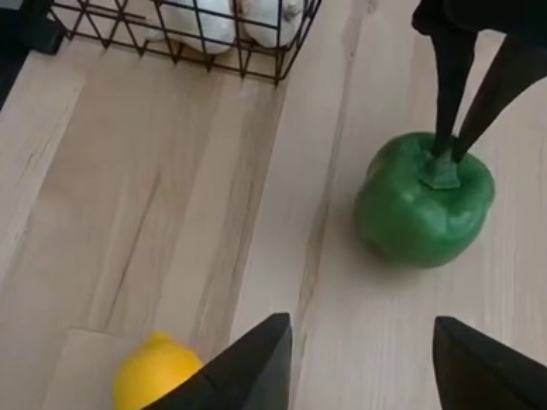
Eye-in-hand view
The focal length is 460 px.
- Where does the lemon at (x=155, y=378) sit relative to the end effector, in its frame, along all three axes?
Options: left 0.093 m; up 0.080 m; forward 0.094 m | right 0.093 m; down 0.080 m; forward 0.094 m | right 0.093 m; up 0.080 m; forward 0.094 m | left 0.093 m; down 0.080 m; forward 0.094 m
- left 0.093 m; down 0.080 m; forward 0.094 m
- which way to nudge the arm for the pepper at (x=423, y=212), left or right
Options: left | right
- right
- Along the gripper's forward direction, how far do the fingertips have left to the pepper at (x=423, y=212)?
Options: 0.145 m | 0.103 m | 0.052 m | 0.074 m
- 0.145 m
